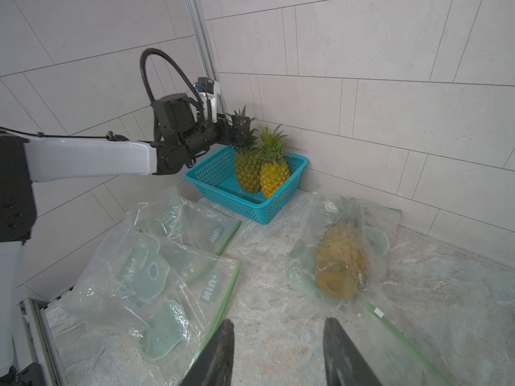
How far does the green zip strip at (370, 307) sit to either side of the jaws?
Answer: 186 mm to the right
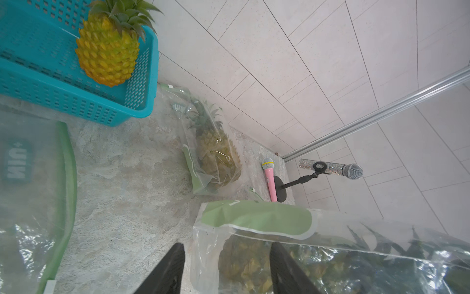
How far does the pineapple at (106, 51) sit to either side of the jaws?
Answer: 222 mm to the left
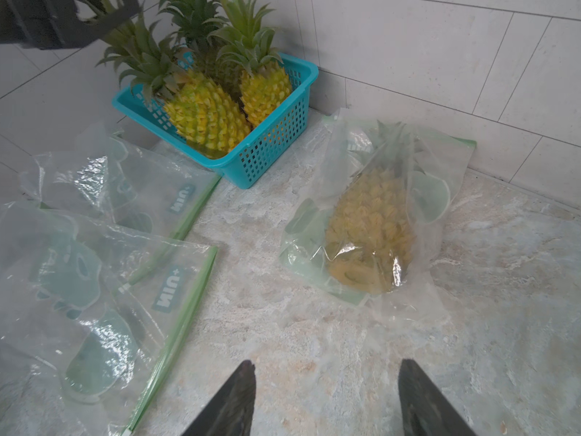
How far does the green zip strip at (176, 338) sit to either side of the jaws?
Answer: 219 mm to the left
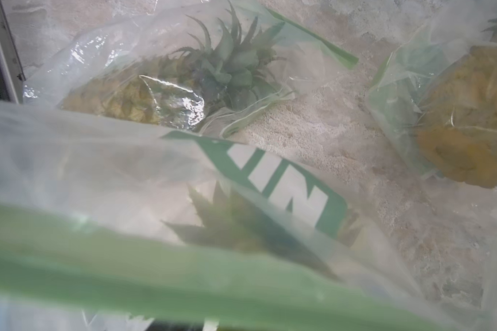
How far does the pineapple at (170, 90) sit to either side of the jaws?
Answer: 105 mm to the left
